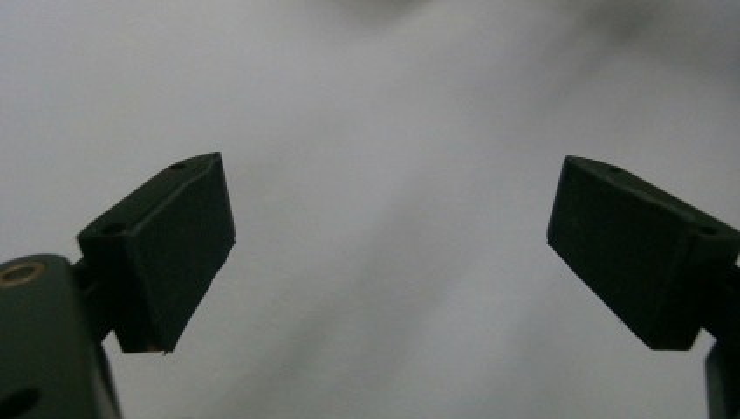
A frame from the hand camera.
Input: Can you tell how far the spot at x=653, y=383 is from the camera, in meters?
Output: 0.152
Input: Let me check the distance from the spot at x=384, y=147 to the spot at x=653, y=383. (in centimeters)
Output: 15.6
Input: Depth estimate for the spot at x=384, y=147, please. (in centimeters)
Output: 20.0
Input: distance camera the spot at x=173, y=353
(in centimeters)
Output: 14.4
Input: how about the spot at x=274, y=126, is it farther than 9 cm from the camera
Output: Yes
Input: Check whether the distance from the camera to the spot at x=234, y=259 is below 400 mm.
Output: Yes
